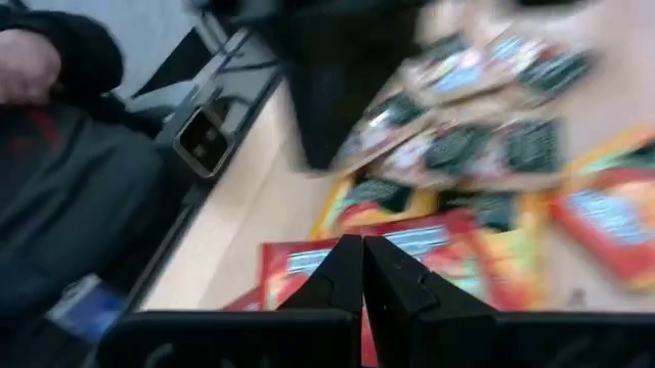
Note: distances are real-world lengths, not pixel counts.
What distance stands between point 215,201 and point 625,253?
24.7 cm

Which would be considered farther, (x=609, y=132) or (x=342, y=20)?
(x=609, y=132)

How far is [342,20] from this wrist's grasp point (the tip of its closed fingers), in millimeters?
85

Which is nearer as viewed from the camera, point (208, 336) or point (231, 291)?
point (208, 336)

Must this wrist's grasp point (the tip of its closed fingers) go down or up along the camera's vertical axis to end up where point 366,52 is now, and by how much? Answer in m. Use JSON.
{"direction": "up", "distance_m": 0.076}

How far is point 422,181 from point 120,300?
218mm

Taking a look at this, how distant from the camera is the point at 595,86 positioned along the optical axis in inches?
8.13

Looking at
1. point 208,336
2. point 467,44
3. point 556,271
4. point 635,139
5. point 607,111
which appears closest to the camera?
point 208,336

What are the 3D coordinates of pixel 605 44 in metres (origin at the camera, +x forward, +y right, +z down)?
(0.225, 0.189, -0.098)

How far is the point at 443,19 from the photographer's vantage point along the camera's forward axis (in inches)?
12.21

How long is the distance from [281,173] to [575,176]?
0.603ft

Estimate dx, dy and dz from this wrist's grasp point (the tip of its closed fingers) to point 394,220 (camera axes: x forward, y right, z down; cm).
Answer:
(7.9, 2.6, 0.0)

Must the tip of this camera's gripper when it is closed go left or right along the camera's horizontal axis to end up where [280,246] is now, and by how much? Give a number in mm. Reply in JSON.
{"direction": "left", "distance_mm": 38}

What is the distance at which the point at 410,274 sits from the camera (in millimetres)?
74

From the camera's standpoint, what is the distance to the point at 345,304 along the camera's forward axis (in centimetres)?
6.1

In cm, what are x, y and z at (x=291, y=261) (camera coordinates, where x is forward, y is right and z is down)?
(17.6, -2.0, 3.9)

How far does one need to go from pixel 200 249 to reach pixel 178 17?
7.592 feet

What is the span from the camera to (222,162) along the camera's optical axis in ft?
0.89

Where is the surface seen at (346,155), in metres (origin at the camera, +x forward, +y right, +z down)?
(0.231, 0.012, -0.021)

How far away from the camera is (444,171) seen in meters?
0.19

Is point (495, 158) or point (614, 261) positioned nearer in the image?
point (614, 261)

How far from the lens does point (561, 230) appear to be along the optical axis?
0.16m

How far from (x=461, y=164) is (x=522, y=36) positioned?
141 mm

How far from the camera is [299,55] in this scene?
15.1cm

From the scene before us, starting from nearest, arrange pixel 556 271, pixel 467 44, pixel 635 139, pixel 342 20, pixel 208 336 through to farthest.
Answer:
pixel 208 336 → pixel 342 20 → pixel 556 271 → pixel 635 139 → pixel 467 44

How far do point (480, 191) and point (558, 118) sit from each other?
0.243 ft

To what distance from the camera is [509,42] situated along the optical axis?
0.821 feet
